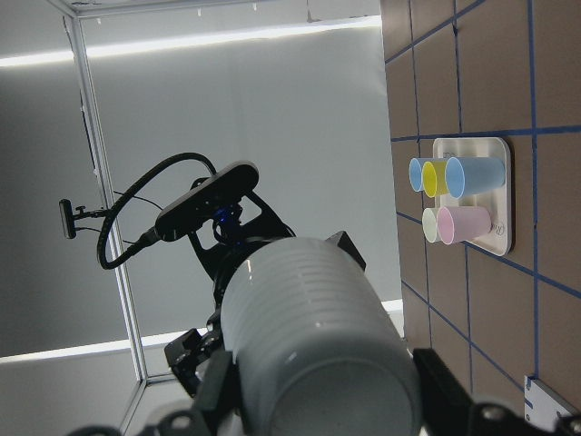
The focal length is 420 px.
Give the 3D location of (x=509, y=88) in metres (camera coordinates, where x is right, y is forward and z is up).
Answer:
(0.368, 0.714, 0.220)

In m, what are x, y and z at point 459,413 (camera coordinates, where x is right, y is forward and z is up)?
(0.045, 0.112, -0.052)

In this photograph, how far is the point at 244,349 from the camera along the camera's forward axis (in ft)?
0.453

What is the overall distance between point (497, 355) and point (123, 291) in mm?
1203

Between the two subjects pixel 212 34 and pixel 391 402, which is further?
pixel 212 34

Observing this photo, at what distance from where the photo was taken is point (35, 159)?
89.05 inches

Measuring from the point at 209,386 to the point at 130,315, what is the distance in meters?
1.544

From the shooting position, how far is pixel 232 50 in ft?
7.229

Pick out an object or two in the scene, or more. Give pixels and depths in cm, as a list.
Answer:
- cup (309, 326): 12.7 cm

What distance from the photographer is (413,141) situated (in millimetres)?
1175

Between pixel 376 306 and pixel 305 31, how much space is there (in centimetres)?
228.3

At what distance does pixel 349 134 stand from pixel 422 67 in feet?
4.162

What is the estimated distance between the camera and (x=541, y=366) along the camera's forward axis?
72.5 cm

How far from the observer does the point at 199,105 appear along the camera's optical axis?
2.253 m

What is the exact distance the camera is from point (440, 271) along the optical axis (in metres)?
1.100

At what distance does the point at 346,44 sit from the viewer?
2.219 metres

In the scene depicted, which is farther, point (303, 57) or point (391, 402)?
point (303, 57)

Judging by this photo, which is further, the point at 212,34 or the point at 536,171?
the point at 212,34
